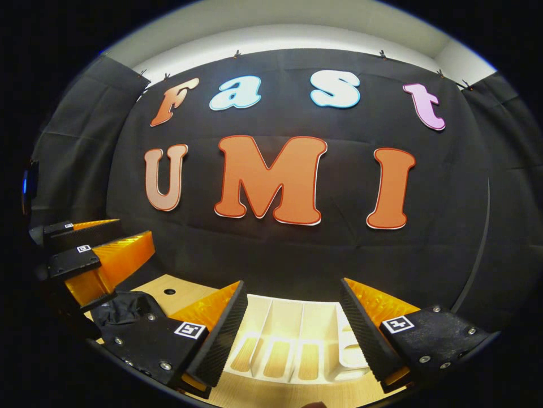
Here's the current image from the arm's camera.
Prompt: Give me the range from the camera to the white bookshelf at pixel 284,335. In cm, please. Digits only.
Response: 40

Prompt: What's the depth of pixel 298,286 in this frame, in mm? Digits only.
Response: 630

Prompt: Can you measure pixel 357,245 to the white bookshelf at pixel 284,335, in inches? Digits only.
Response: 16

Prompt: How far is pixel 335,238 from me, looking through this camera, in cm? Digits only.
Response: 58

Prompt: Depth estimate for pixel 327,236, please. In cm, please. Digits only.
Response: 58

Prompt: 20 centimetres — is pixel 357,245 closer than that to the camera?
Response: No

